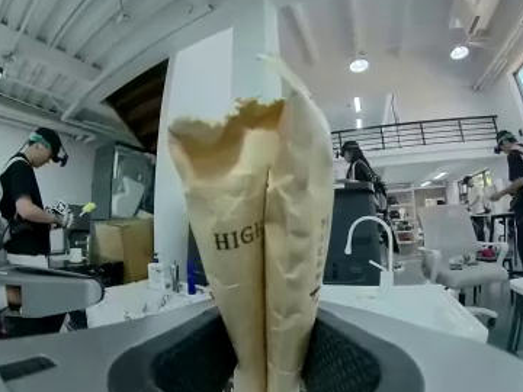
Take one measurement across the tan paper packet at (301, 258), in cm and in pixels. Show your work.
Physical size ≈ 1.9 cm
Endpoints: (264, 258), (323, 258)
Apparent size = 323 − 264 = 59 px
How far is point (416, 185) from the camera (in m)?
5.94
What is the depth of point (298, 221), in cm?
6.3
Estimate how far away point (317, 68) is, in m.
5.74
